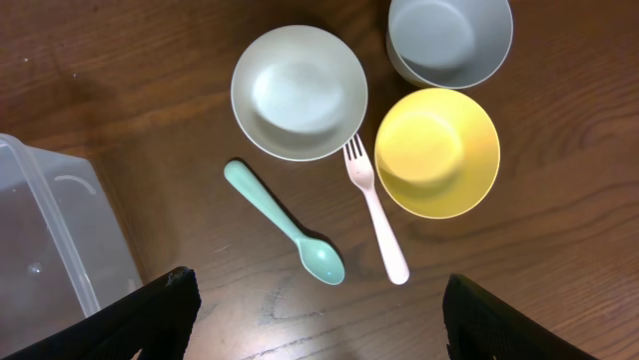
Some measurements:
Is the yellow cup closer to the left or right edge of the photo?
Right

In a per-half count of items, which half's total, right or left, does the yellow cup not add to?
Left

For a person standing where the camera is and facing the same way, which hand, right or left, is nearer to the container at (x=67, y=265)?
Left

